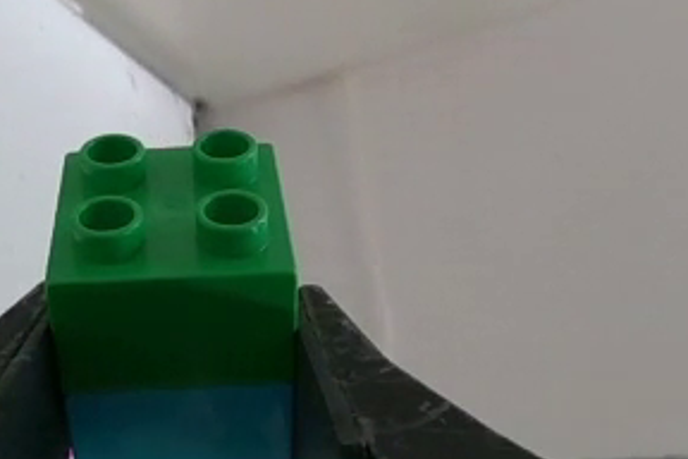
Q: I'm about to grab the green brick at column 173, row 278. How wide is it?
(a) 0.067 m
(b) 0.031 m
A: b
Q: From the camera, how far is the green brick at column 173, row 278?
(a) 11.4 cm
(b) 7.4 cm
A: a
